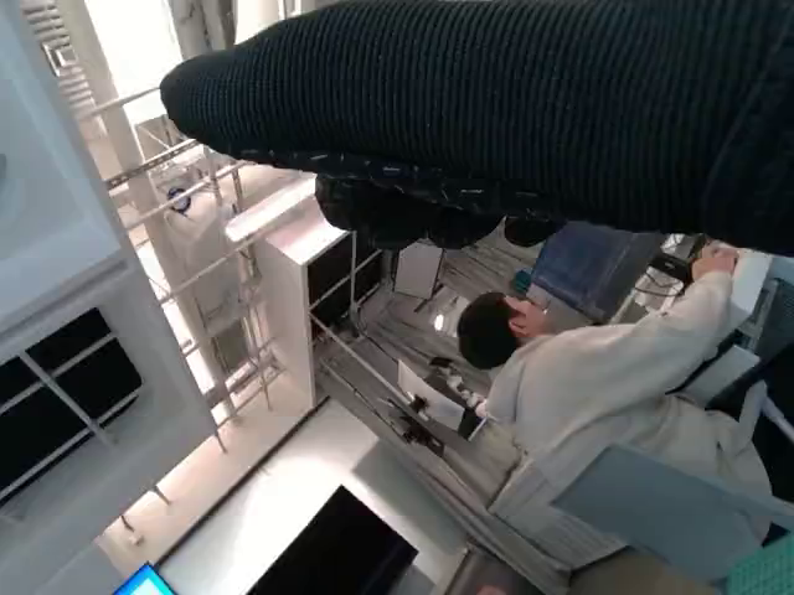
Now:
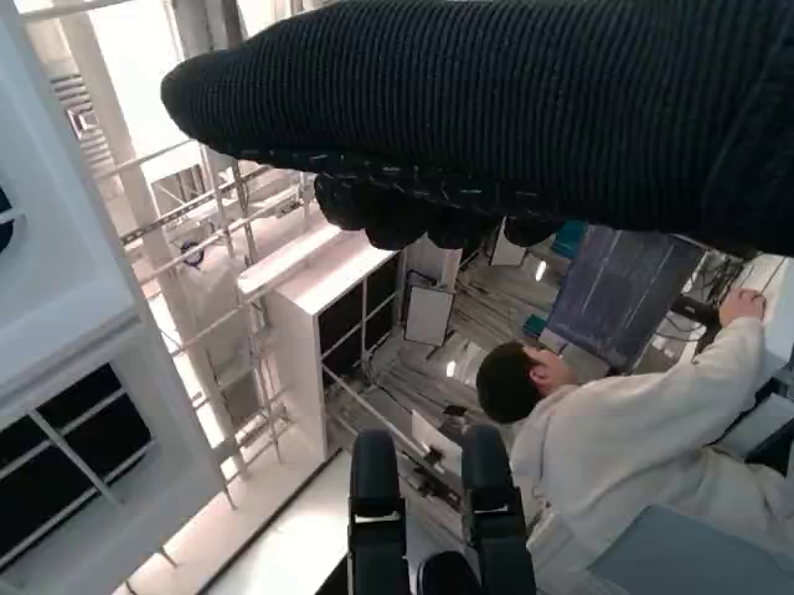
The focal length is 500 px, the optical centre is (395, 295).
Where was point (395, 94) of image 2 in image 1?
on the gripper
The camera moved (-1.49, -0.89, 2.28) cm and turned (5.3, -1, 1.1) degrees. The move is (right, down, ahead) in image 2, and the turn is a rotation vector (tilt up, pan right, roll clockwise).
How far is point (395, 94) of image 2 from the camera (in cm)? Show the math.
Match in image 1: it moves with the camera, so can't triangulate
Depth ≈ 6.8 cm
